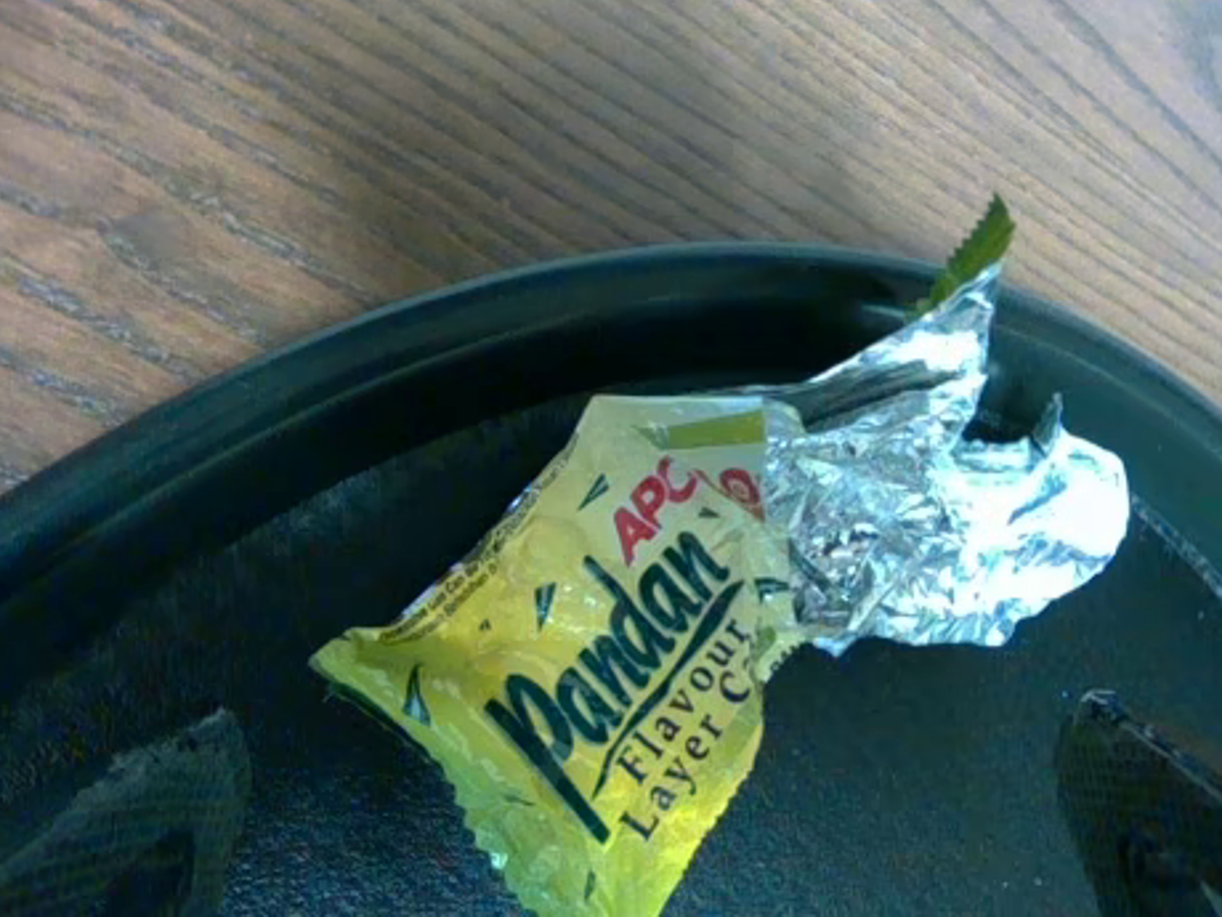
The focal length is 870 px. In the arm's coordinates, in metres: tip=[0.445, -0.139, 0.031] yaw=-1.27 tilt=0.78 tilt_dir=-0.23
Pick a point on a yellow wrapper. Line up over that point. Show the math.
Yellow wrapper: pixel (609, 655)
Going straight down, the gripper lands at: (628, 740)
Gap right in the image ≈ -0.002 m
Gap up in the image ≈ 0.010 m
Image right, in the arm's axes = (cos(yaw), sin(yaw)) = (cos(-1.27), sin(-1.27)) = (0.296, -0.955)
Image up, in the arm's axes = (-sin(yaw), cos(yaw)) = (0.955, 0.296)
Move = gap right × image right + gap up × image up = -0.002 × (0.296, -0.955) + 0.010 × (0.955, 0.296) = (0.009, 0.005) m
Target = tip + move = (0.445, -0.139) + (0.009, 0.005) = (0.454, -0.134) m
Distance to move = √(0.009² + 0.005²) = 0.010 m
Already lined up (within 0.02 m)? 0.010 < 0.02, so yes
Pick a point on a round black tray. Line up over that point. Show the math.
Round black tray: pixel (41, 572)
Going straight down, the gripper lands at: (628, 740)
Gap right in the image ≈ -0.060 m
Gap up in the image ≈ 0.018 m
Image right, in the arm's axes = (cos(yaw), sin(yaw)) = (cos(-1.27), sin(-1.27)) = (0.296, -0.955)
Image up, in the arm's axes = (-sin(yaw), cos(yaw)) = (0.955, 0.296)
Move = gap right × image right + gap up × image up = -0.060 × (0.296, -0.955) + 0.018 × (0.955, 0.296) = (-0.001, 0.063) m
Target = tip + move = (0.445, -0.139) + (-0.001, 0.063) = (0.444, -0.076) m
Distance to move = √((-0.001)² + 0.063²) = 0.063 m
Already lined up (within 0.02 m)? 0.063 ≥ 0.02, so no
